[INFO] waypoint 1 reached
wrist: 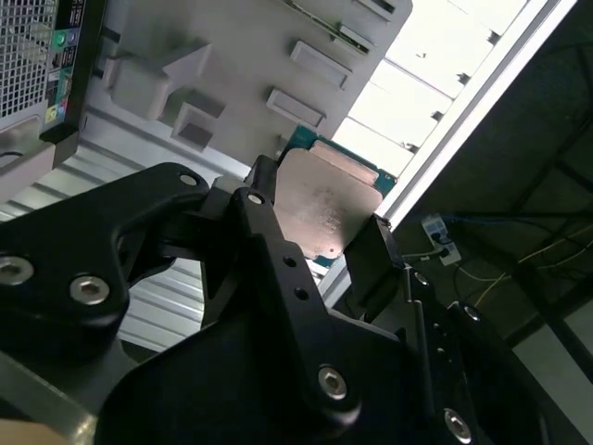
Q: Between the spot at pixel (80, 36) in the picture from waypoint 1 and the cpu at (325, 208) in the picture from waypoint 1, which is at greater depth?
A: spot at pixel (80, 36) in the picture from waypoint 1
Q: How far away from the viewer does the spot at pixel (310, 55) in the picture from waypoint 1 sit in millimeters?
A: 324
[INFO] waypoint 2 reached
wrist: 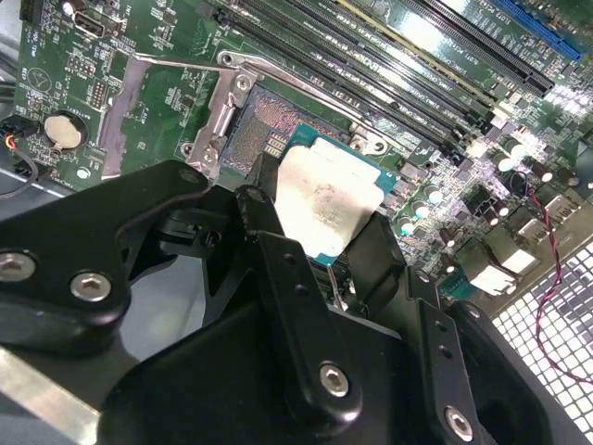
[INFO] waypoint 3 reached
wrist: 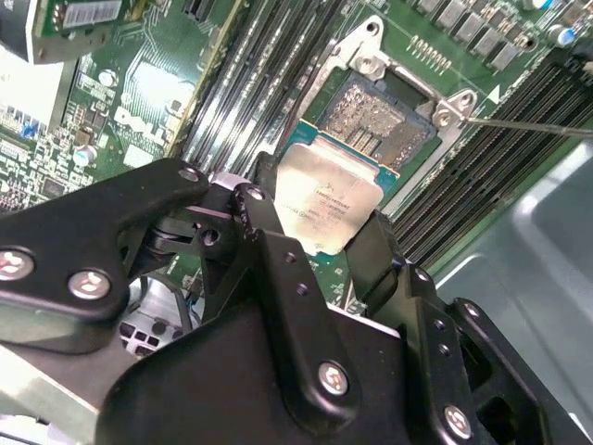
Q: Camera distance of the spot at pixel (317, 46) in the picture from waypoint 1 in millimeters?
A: 329
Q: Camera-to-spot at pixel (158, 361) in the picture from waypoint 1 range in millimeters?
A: 60
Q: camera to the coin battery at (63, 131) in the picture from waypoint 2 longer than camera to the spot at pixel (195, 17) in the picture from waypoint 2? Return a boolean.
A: True
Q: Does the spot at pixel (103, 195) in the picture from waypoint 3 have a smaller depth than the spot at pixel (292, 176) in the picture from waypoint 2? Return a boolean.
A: True
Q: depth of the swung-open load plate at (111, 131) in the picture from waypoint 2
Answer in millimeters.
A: 146
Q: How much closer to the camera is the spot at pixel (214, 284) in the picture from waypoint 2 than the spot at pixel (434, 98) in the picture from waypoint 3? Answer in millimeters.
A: 65
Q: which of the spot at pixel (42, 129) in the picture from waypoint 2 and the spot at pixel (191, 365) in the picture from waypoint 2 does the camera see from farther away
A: spot at pixel (42, 129) in the picture from waypoint 2
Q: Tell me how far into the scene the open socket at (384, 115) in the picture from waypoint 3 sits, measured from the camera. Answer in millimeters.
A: 176
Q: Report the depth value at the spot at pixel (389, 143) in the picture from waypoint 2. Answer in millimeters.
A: 210
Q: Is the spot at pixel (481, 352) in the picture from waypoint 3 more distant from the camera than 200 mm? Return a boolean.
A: False
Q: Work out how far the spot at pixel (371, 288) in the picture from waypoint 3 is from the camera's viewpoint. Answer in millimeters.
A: 131
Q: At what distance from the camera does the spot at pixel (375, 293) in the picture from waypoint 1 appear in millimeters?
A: 130
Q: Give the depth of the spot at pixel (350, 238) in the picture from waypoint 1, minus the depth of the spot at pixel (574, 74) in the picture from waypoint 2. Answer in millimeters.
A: -30
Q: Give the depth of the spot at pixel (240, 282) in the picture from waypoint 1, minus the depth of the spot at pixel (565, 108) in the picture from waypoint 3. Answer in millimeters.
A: -83
